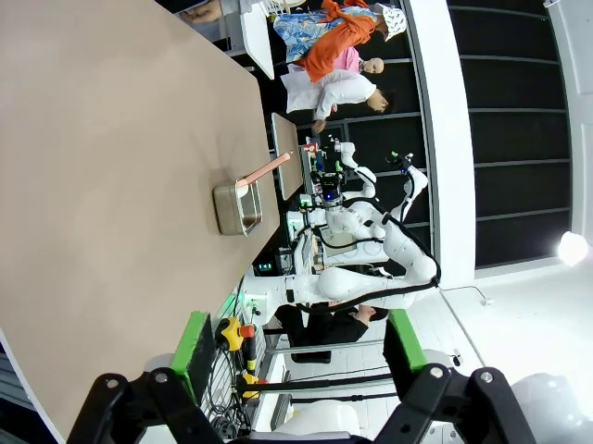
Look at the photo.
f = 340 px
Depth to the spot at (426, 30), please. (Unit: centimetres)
It's roughly 394.2 centimetres from the lens.
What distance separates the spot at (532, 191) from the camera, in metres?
About 4.457 metres from the camera.
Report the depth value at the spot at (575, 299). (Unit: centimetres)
It's 366.2 centimetres away.
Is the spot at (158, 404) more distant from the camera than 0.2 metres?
No
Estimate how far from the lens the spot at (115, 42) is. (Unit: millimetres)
About 362 millimetres from the camera.
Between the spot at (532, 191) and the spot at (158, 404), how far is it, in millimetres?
5850 millimetres
